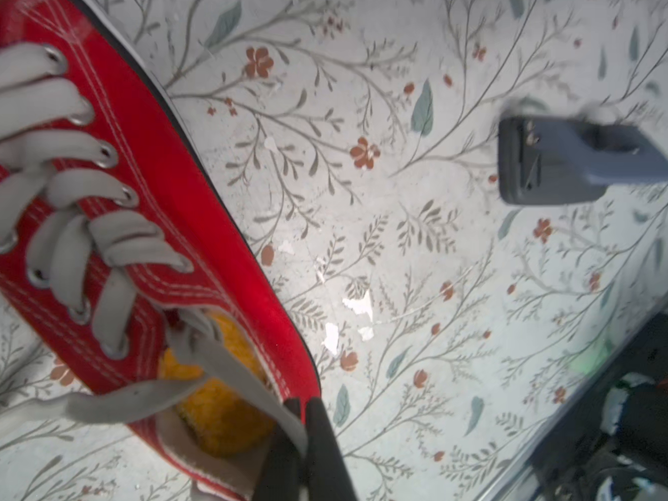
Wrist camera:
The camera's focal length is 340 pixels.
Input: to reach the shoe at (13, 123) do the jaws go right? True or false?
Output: False.
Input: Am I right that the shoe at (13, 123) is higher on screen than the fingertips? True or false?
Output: True.
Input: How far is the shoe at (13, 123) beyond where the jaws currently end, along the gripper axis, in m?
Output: 0.039
